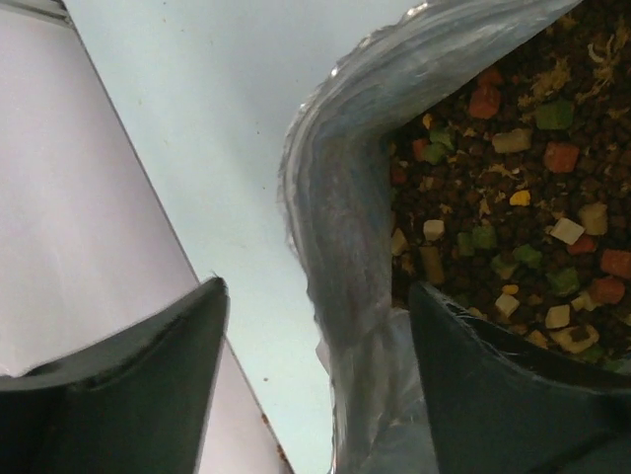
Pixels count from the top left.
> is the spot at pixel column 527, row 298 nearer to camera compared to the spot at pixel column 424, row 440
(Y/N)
N
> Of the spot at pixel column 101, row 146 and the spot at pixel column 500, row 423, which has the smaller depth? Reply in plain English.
Comparing the spot at pixel column 101, row 146 and the spot at pixel column 500, row 423, the smaller distance from the camera belongs to the spot at pixel column 500, row 423.
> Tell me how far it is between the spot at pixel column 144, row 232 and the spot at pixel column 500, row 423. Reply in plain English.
The estimated distance from the spot at pixel column 500, row 423 to the spot at pixel column 144, row 232 is 53.8 cm.
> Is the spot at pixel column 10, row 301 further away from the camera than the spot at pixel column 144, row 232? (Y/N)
N
